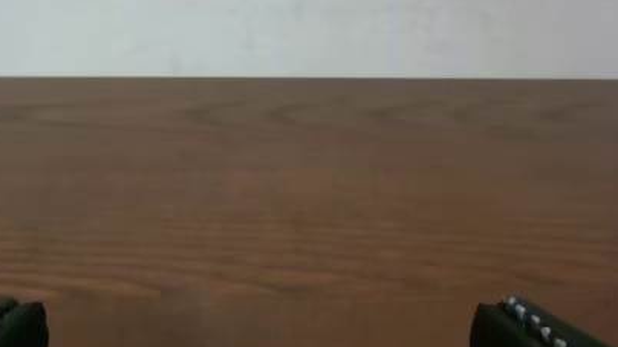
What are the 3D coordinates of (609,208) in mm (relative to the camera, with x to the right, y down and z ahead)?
(247, 28, 435)

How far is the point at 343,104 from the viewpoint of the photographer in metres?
0.560

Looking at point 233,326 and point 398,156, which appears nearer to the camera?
point 233,326

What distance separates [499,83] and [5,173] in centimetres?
56.8

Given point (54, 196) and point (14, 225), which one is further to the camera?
point (54, 196)

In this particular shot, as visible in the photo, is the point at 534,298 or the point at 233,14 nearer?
the point at 534,298

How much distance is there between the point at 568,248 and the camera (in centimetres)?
38.7

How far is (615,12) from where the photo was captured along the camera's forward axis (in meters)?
0.637

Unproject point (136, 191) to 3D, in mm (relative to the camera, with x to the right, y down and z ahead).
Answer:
(-142, 15, 398)

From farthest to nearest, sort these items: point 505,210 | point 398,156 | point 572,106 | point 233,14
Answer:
point 572,106 → point 233,14 → point 398,156 → point 505,210

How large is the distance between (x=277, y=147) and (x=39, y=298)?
0.245m

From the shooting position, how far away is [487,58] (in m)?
0.645

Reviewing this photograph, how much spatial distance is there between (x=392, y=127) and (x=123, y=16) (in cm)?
32.8

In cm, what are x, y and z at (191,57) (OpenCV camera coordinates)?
(-14.2, -14.1, 58.5)

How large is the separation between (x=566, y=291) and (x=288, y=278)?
186 mm

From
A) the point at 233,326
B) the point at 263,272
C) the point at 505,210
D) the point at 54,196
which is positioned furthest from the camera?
the point at 505,210

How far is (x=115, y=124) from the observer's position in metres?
0.486

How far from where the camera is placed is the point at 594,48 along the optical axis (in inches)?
25.96

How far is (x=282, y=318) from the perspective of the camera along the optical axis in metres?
0.307

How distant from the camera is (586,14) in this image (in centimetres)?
63.2

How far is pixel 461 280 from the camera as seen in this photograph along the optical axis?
349 millimetres

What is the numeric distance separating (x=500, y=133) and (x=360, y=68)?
18.7 centimetres

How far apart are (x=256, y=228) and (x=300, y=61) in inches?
11.65
